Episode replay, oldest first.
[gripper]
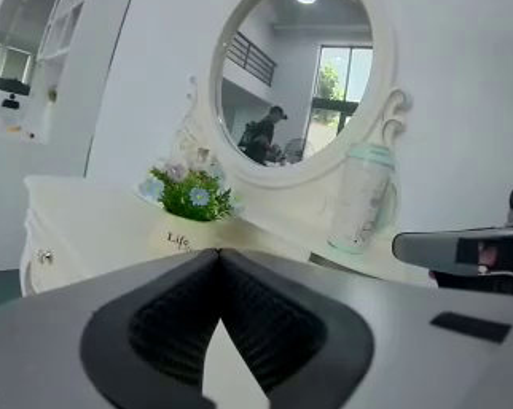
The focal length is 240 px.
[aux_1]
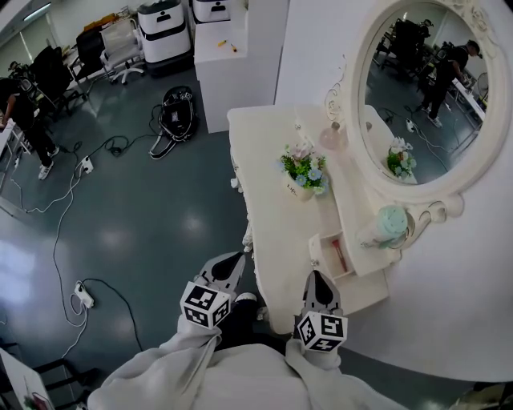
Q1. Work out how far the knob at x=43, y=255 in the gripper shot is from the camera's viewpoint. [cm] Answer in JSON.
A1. {"answer_cm": 42.5}

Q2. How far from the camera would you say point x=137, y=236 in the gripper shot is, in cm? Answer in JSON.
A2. {"answer_cm": 46.4}

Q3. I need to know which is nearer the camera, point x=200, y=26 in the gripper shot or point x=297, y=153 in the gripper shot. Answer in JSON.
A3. {"answer": "point x=297, y=153 in the gripper shot"}

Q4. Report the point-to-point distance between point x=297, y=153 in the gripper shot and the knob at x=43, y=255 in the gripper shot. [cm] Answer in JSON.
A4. {"answer_cm": 63.6}

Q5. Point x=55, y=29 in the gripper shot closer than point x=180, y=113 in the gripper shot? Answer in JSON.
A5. {"answer": false}

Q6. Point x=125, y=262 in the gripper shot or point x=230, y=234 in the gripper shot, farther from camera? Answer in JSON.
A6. {"answer": "point x=230, y=234 in the gripper shot"}

